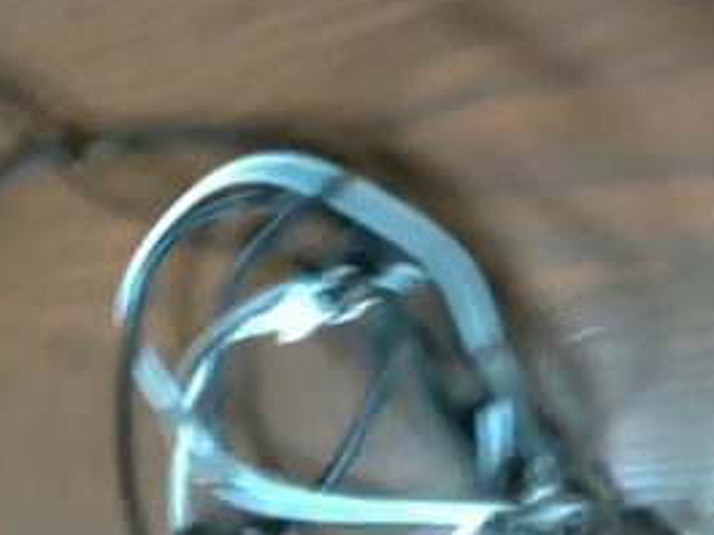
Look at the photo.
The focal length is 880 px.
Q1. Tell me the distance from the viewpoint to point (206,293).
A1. 273 mm

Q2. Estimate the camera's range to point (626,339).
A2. 215 mm

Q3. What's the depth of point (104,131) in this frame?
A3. 287 mm

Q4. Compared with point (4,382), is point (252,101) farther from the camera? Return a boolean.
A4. false

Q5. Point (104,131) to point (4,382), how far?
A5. 100 mm

